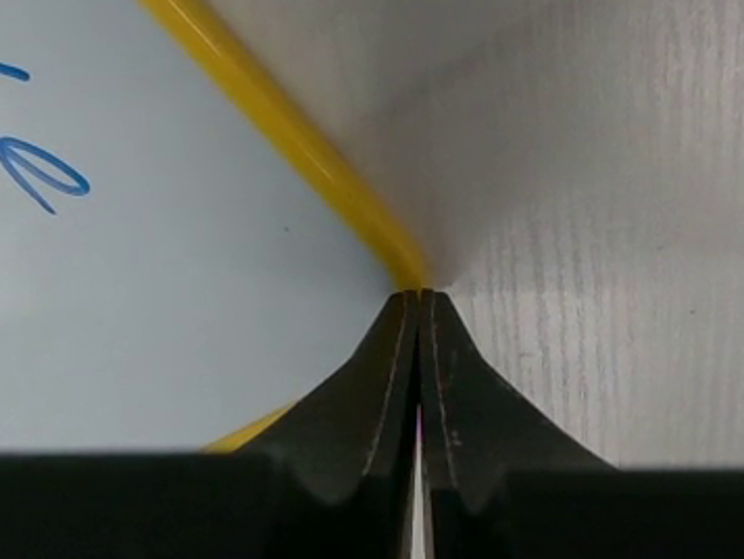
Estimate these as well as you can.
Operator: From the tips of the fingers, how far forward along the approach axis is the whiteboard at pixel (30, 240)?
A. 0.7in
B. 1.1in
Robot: A
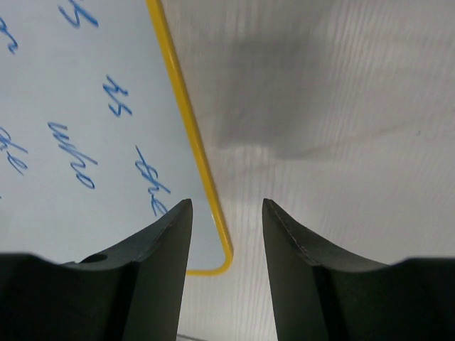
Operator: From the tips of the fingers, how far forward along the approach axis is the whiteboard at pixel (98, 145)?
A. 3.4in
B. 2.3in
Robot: B
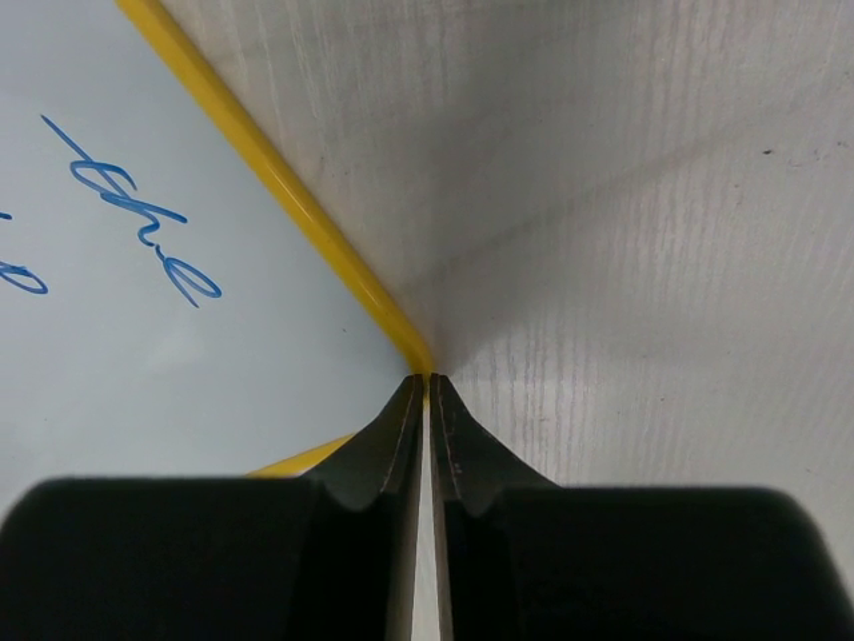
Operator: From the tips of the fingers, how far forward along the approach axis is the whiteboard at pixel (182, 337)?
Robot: 0.8in
